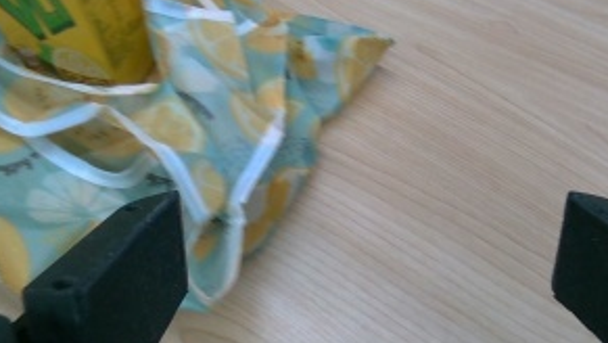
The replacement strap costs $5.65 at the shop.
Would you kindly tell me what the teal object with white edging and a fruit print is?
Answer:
It is a bag.
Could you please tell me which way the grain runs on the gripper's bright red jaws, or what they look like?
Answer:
The jaws are black, not red.
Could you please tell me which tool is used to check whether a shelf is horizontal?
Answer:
A spirit level
What is the direct line distance between the bag at pixel x=99, y=153 and the spot at x=80, y=304 (cm)?
Answer:
16.5 centimeters
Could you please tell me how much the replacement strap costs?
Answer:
The replacement strap costs $5.65.
Please report the distance between the lens and the spot at x=318, y=189. Give it in cm.
Answer:
23.5 centimeters
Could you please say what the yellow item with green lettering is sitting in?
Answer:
The yellow item is in the fabric bag with the lemon pattern.
